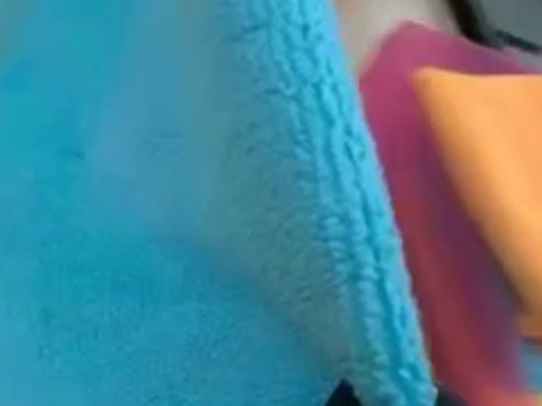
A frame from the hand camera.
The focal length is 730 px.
Of the two, the spot at pixel x=294, y=77 and the spot at pixel x=430, y=314, which one is farther back? The more distant is the spot at pixel x=430, y=314.
Give me the direct distance from the spot at pixel x=321, y=253 to the spot at pixel x=328, y=197. My estimate is 0.3 inches.
Estimate the distance that separates the spot at pixel x=32, y=312 and the spot at pixel x=294, y=77. My estimate is 3.2 inches.
From this vantage point, how far off is the spot at pixel x=181, y=256? The spot at pixel x=181, y=256 sits about 5.1 inches away.
What's the straight distance from the spot at pixel x=430, y=314 over to the spot at pixel x=181, y=256? ~9.9 inches
Estimate the depth separation of the spot at pixel x=32, y=312 relative to the spot at pixel x=321, y=253. About 2.2 inches.
